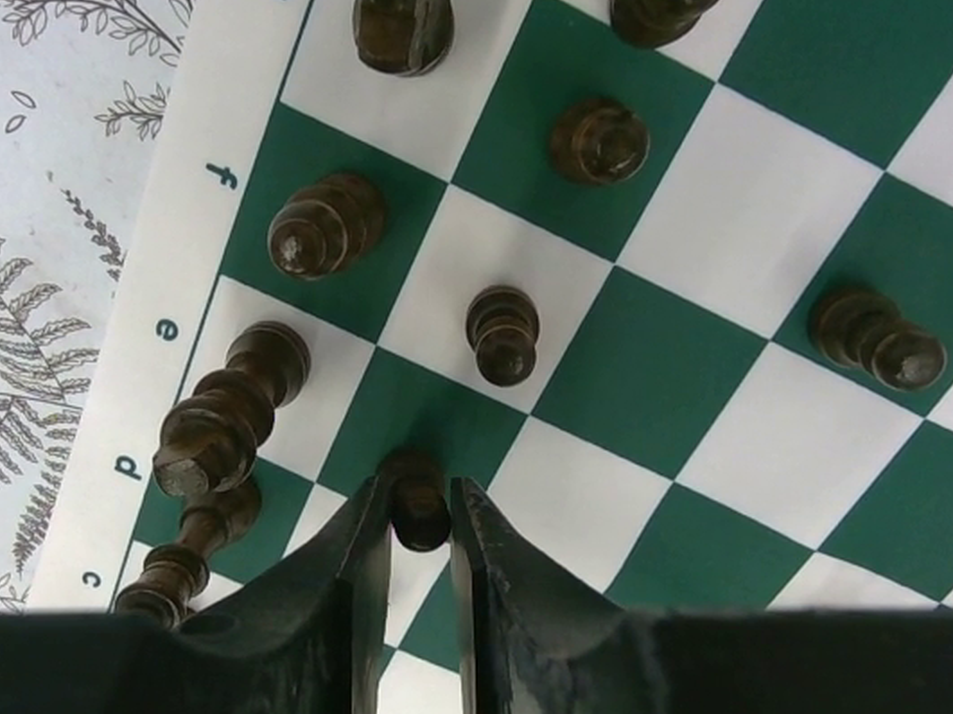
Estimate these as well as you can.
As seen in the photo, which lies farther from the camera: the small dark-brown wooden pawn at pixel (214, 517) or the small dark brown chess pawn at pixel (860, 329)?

the small dark-brown wooden pawn

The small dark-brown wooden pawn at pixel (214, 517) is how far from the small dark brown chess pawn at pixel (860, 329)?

about 5.3 inches

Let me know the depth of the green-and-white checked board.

about 6.2 inches

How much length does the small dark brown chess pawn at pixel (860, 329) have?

about 1.1 inches

